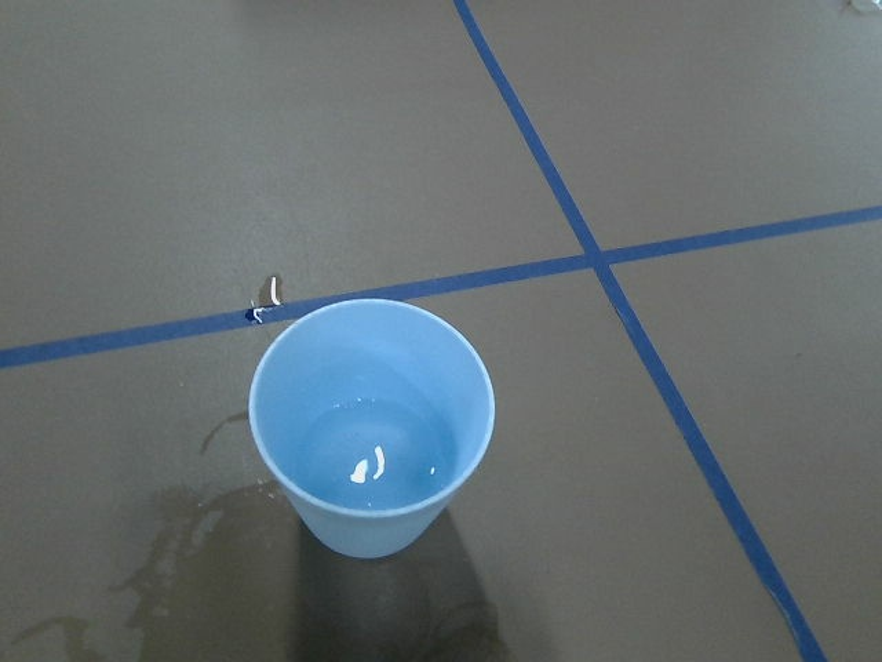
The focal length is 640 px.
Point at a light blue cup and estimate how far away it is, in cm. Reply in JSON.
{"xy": [372, 399], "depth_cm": 26.6}
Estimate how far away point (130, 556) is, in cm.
24.3
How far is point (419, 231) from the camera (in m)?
0.356
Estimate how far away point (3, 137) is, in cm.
35.8
